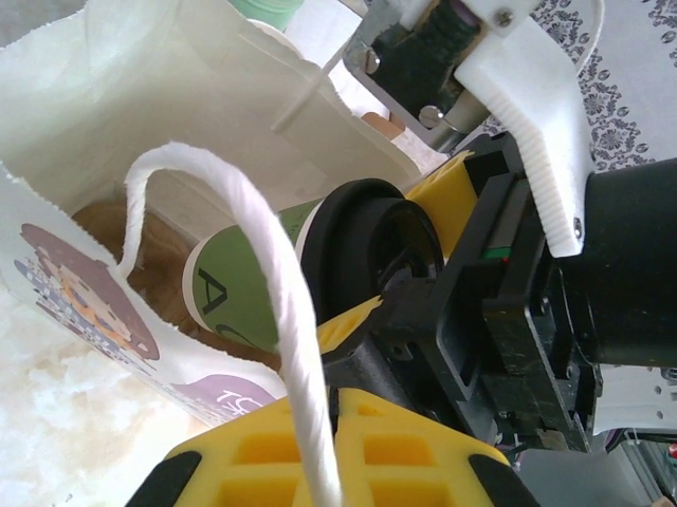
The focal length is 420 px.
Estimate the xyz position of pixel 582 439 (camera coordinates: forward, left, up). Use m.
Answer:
(0.113, -0.069, -0.050)

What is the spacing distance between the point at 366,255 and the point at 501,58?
0.249 ft

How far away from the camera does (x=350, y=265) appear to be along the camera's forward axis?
0.151 metres

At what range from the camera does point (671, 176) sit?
0.336 feet

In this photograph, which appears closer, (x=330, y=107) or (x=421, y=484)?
(x=421, y=484)

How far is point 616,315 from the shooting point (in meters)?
0.105

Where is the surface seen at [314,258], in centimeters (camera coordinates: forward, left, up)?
(15.1, 0.6, 0.0)

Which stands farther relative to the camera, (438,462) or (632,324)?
(632,324)

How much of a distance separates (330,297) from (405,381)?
1.88 inches

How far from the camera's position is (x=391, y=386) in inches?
4.38

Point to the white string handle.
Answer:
(280, 306)

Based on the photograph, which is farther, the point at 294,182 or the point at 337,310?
the point at 294,182

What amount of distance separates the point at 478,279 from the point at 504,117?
3.9 centimetres

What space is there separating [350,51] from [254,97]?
12.5 cm

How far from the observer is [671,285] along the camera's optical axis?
96 millimetres

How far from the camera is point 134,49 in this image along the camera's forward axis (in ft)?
0.613

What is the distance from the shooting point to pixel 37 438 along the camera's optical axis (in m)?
0.311

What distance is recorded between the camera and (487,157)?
16.3 centimetres
